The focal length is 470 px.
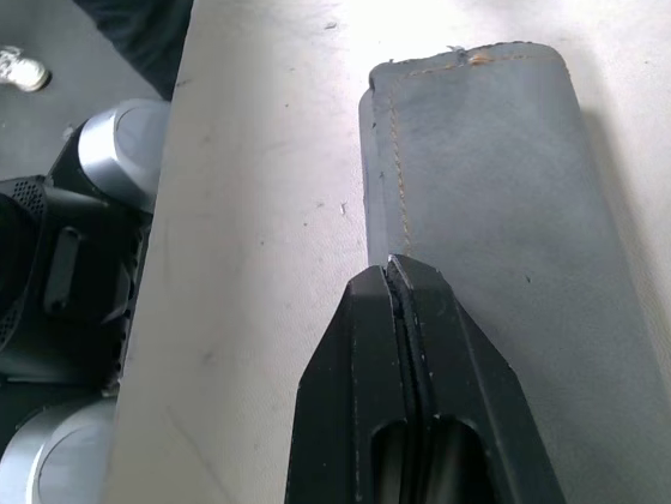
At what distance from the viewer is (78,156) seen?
39.4cm

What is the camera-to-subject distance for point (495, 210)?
0.348 ft

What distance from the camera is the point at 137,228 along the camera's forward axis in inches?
16.03

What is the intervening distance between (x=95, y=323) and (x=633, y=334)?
0.354m

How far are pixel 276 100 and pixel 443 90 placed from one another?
0.079 metres

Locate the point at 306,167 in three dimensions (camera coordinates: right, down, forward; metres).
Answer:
(-0.010, -0.029, 0.161)

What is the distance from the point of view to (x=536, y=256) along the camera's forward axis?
0.330 feet

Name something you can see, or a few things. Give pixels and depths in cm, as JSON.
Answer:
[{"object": "case", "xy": [494, 180], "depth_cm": 10.9}]

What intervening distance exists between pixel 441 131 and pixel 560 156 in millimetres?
28

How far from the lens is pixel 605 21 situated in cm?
15.8

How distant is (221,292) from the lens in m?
0.150

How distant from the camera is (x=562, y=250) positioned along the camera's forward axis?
0.331 ft

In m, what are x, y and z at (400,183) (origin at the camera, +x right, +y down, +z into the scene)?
(0.015, -0.016, 0.112)

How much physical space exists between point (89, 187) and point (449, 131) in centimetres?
36.3

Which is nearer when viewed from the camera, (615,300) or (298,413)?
(298,413)

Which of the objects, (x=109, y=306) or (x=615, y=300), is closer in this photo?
(x=615, y=300)

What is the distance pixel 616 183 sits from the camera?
0.453 ft

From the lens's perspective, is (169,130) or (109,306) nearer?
(169,130)
